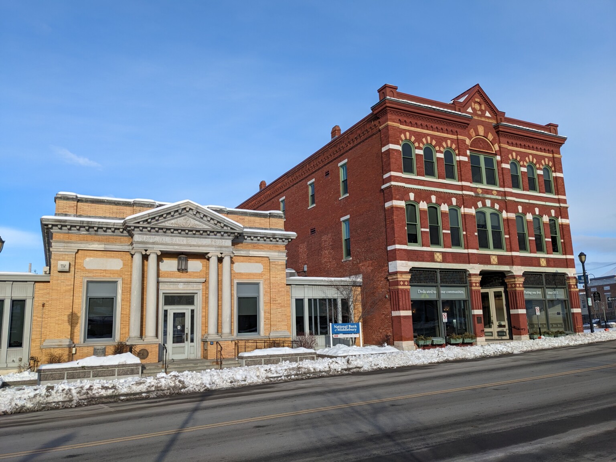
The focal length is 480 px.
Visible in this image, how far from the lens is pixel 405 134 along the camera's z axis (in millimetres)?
29469

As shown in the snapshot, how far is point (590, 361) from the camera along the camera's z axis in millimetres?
18281

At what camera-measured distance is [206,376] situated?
665 inches

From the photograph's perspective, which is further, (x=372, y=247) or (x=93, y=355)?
(x=372, y=247)

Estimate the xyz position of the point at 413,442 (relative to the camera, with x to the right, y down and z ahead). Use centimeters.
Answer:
(170, 340, 776)

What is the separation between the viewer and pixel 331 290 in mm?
29531

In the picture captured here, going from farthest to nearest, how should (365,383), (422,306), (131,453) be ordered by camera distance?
(422,306) > (365,383) > (131,453)

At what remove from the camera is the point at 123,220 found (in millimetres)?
22875

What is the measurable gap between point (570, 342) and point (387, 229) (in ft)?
41.6

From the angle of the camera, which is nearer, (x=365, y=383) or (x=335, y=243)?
(x=365, y=383)

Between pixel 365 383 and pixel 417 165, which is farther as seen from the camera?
pixel 417 165

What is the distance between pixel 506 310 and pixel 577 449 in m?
27.8

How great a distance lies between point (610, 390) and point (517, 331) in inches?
830

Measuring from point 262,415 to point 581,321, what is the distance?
105 feet

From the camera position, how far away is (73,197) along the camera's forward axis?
22.5 metres

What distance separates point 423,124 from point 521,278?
12384 mm

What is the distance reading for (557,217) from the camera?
118 feet

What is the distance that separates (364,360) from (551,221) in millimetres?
22265

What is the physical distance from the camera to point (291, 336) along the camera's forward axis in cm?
2692

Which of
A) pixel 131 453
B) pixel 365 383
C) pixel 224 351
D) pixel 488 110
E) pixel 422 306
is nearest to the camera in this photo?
pixel 131 453

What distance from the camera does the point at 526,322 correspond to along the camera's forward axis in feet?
105

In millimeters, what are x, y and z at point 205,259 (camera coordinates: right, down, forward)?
(-5368, 1496, 25125)

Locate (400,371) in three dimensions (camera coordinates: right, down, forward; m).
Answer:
(3.64, 5.52, 18.86)
